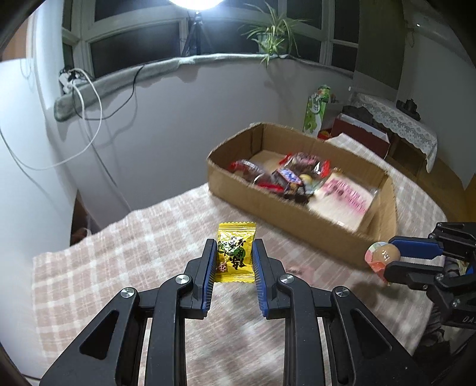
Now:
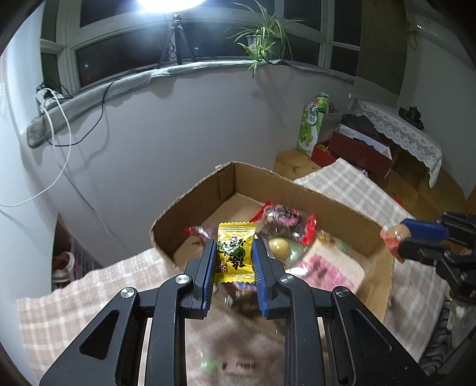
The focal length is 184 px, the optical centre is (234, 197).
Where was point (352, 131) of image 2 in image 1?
[353, 119]
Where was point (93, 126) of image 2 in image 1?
[122, 104]
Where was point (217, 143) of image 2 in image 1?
[233, 126]
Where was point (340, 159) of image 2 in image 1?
[342, 134]
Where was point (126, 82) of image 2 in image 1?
[156, 66]
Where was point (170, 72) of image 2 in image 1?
[196, 61]
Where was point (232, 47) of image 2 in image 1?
[245, 42]
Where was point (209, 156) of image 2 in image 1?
[226, 137]
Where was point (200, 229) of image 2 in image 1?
[246, 161]
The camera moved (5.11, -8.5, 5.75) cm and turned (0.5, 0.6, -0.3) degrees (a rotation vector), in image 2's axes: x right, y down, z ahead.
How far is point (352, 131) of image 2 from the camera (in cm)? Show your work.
In image 1: (353, 119)
Lens distortion: too large to triangulate
Depth by eye ≈ 71.6 cm
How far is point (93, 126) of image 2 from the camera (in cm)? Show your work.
In image 1: (122, 104)
Lens distortion: too large to triangulate
Depth by eye ≈ 36.9 cm
